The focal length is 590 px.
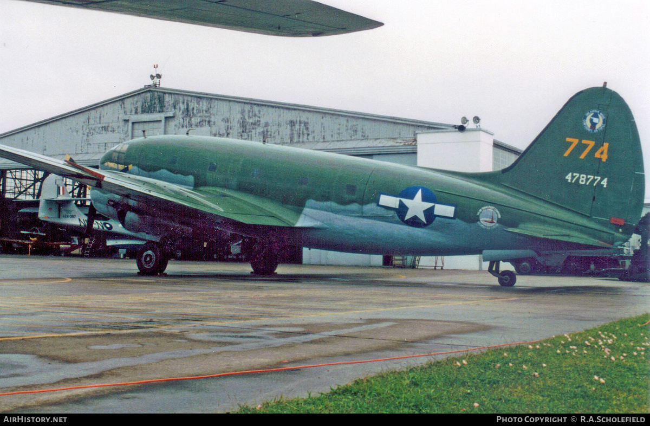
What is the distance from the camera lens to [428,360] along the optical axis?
7289mm

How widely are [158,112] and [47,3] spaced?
46.1m

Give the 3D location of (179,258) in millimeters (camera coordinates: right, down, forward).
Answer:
(-11916, 3692, 48312)

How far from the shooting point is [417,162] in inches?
1657

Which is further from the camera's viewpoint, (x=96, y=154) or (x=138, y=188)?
(x=96, y=154)

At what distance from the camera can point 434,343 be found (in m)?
8.70

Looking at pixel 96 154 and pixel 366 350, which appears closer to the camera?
pixel 366 350

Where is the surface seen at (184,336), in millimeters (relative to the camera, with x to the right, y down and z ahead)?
(-2117, 1856, 8914)

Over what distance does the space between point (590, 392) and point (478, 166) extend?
35346mm

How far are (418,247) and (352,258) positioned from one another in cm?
2447

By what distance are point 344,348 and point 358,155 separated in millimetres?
36450

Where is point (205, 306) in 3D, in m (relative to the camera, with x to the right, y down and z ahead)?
(-2.66, 2.08, 13.16)

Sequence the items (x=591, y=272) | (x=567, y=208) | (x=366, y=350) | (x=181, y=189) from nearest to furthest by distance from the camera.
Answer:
(x=366, y=350) < (x=567, y=208) < (x=181, y=189) < (x=591, y=272)

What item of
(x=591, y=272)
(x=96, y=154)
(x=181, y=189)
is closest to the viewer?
(x=181, y=189)

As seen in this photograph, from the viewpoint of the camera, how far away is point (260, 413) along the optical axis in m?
4.74

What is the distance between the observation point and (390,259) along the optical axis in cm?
4400

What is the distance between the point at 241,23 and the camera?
22.2 feet

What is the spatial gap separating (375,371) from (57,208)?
4284cm

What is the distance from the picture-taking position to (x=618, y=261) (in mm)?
34031

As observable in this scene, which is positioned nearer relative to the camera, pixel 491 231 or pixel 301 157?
pixel 491 231

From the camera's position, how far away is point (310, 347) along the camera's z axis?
27.0 feet

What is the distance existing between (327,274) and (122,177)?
11.3m

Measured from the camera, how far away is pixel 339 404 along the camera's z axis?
512 cm
